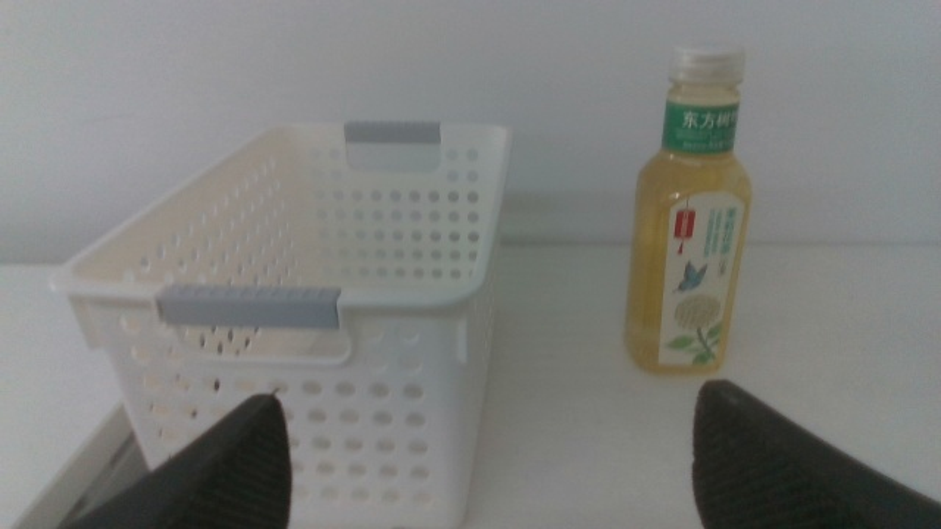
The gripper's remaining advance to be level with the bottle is 259 mm.
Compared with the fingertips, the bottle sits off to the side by 121 mm right.
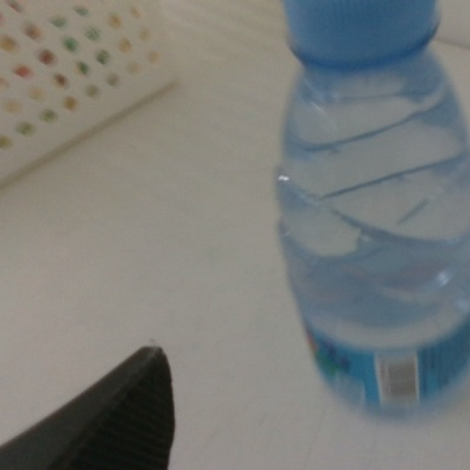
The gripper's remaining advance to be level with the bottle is 56 mm.
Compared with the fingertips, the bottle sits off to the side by 16 mm right.
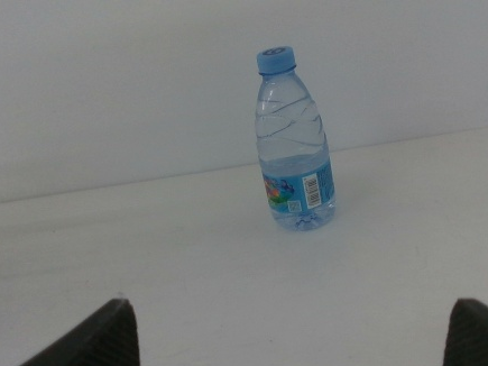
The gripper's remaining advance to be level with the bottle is 341 mm.
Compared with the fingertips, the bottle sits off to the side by 19 mm right.
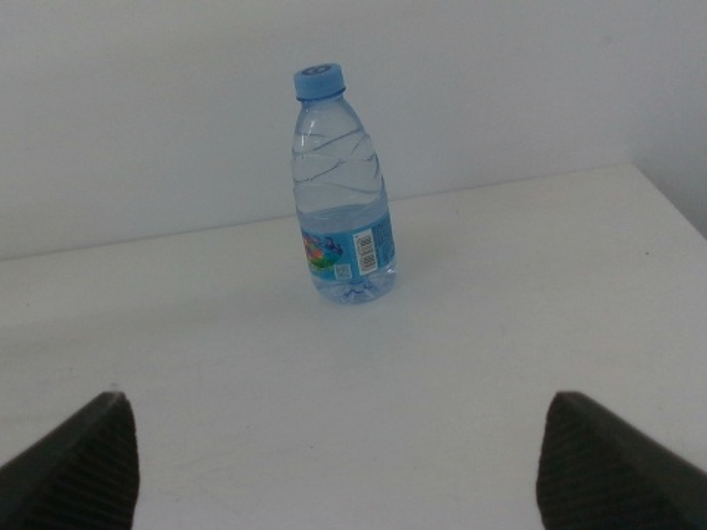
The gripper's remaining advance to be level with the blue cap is 343 mm.
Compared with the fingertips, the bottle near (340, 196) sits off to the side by 19 mm right.
